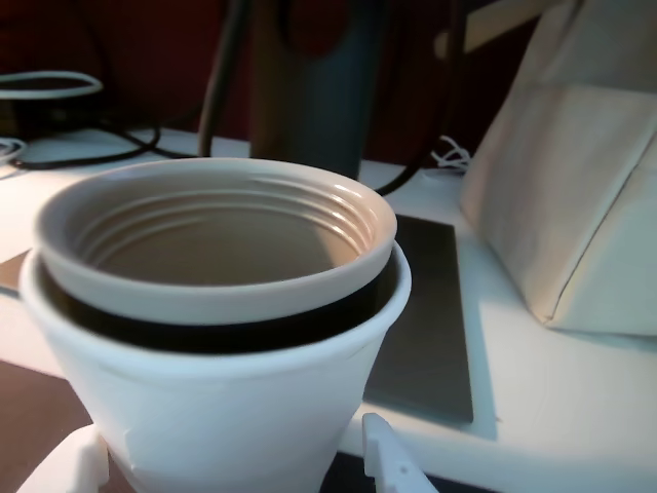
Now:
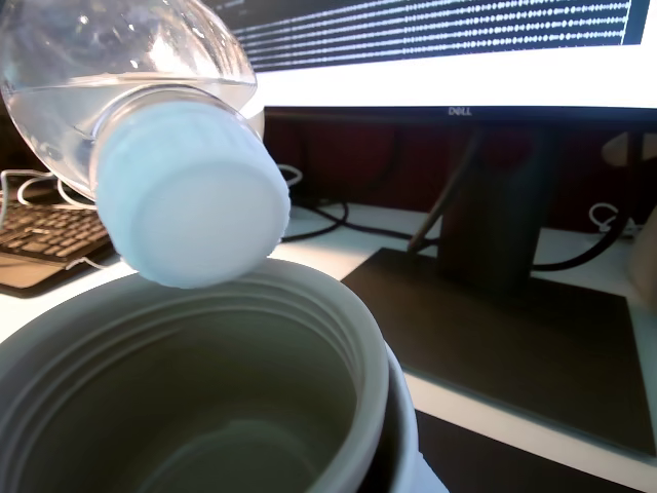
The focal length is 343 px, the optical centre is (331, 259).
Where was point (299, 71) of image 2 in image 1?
out of view
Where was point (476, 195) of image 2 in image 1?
[283, 87]
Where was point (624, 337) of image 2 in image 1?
[449, 268]
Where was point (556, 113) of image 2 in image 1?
out of view
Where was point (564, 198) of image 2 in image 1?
[404, 129]
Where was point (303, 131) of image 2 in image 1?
[93, 22]
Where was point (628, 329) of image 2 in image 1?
[454, 259]
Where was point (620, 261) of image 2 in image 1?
[453, 193]
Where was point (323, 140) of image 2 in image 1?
[123, 36]
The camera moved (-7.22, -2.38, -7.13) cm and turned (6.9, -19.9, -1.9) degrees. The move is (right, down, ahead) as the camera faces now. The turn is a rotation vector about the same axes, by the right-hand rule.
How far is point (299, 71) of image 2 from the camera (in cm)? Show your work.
In image 1: out of view, so can't triangulate
Depth by eye ≈ 26.1 cm
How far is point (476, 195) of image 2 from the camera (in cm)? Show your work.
In image 1: (283, 87)
Lens distortion: small
With the camera's turn undone = (283, 87) rotated by (-6.9, 19.9, 1.9) degrees = (408, 135)
Shift in x = 408 − 476 = -68 px
Pixels from centre = 408 − 331 = 77 px
Depth = (focal length × move right − pixels from centre × move ahead) ÷ shift = (343 × (-7.22) − 77 × (-7.13)) ÷ (-68) = (-2476.46 − (-549.01)) ÷ (-68) = -1927.45 ÷ (-68) = 28.3 cm
